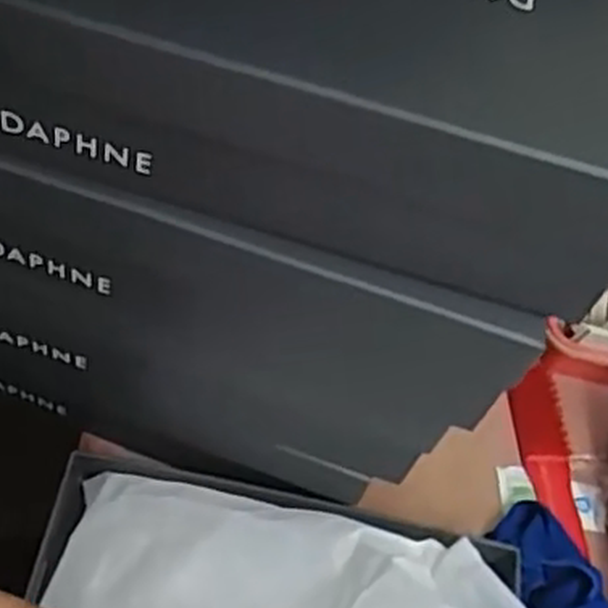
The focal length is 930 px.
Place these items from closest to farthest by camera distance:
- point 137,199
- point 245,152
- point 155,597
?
1. point 245,152
2. point 137,199
3. point 155,597

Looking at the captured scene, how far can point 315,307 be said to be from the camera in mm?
456

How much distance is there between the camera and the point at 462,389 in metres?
0.486

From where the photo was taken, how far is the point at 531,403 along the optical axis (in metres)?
0.724

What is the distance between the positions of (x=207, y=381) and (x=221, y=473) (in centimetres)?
10.0

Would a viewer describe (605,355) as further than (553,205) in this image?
Yes

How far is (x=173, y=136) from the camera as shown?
0.396 meters

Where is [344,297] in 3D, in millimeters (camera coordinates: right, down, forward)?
(19, -3, 443)

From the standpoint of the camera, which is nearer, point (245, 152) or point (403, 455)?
point (245, 152)

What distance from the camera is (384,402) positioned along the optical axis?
52.1 centimetres

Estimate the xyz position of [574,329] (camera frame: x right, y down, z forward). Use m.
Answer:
(0.201, 0.018, 0.722)

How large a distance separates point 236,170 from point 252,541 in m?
0.268

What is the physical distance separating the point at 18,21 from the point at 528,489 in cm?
51.0

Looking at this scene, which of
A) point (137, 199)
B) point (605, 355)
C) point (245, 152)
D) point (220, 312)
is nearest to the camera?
point (245, 152)

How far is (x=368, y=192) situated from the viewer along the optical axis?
0.395 m

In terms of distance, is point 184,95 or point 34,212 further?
point 34,212

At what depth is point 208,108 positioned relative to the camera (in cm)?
37.8

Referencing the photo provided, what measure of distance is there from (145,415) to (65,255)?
16.4cm

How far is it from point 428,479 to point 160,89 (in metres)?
0.449

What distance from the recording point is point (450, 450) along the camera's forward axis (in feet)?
2.390

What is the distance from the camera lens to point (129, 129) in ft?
1.309

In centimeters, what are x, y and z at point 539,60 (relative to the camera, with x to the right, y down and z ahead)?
(10.1, -10.5, 40.7)

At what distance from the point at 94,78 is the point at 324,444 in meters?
0.289
